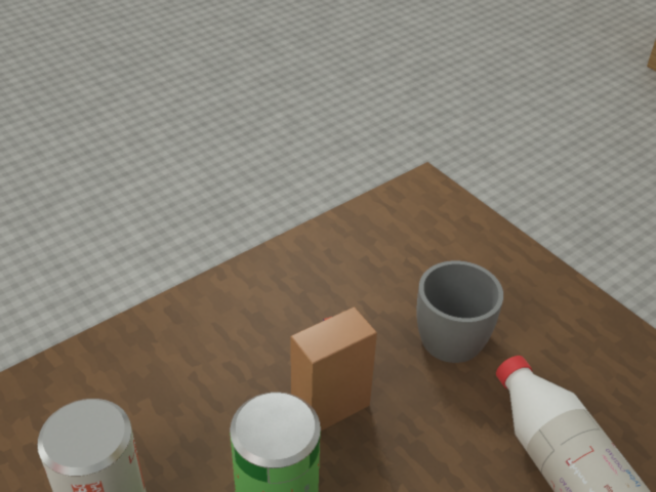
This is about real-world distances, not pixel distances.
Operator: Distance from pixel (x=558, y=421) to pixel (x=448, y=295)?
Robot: ~18.9 cm
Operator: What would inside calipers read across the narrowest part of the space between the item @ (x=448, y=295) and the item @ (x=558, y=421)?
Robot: ~3.4 cm
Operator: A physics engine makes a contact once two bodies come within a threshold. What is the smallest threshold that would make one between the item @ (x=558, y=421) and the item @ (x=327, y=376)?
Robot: ~11.6 cm
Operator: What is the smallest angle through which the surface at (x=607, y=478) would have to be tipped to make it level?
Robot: ~12 degrees
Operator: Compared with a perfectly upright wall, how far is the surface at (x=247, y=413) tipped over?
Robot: ~89 degrees
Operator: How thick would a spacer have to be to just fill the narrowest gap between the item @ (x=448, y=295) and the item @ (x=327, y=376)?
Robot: ~7.6 cm
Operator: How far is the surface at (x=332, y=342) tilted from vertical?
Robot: ~90 degrees
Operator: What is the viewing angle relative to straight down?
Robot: ~47 degrees
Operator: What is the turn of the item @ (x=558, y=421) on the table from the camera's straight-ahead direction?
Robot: ~25 degrees
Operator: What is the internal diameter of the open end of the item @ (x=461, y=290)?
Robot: ~7.0 cm
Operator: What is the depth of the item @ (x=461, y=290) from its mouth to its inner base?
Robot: ~6.5 cm
